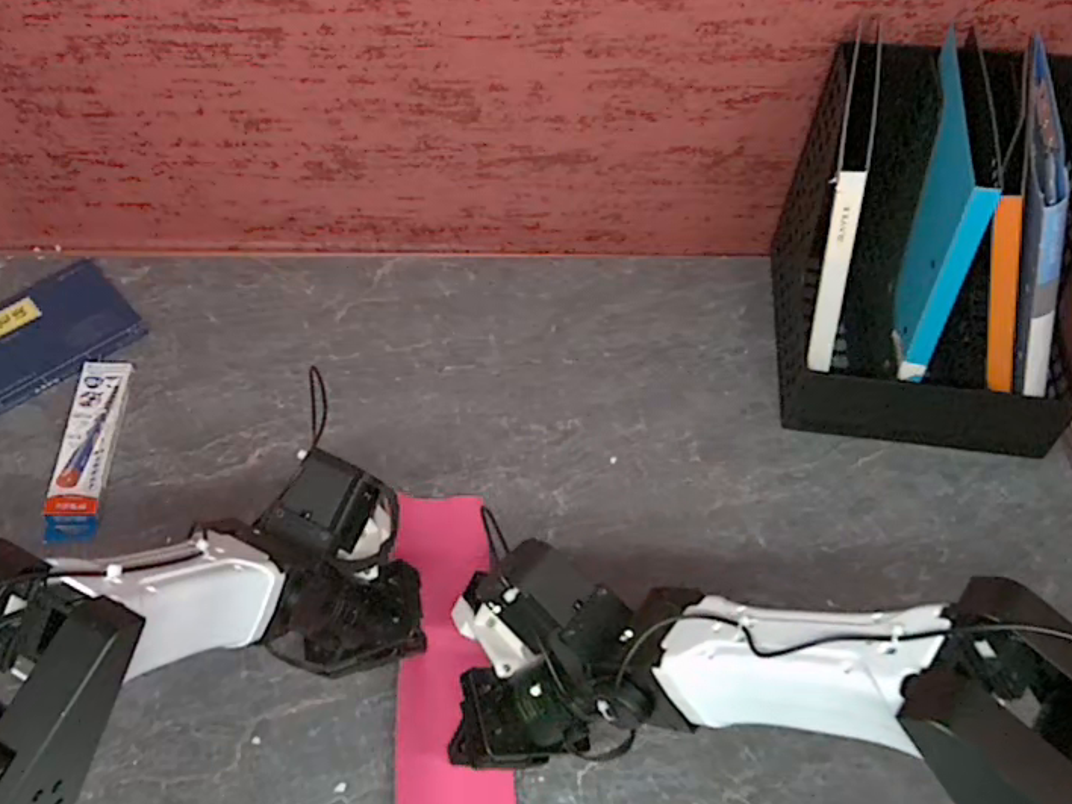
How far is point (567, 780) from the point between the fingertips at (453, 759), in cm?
9.2
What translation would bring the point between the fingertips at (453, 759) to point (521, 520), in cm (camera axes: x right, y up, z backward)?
6.6, 16.8, -15.3
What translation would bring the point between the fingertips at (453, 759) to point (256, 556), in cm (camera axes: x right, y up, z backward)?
-12.5, 19.4, 18.6
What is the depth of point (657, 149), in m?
1.156
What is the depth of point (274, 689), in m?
0.917
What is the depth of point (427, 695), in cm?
88.7
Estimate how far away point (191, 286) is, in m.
1.207
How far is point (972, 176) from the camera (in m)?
0.869
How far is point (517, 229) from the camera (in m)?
1.239
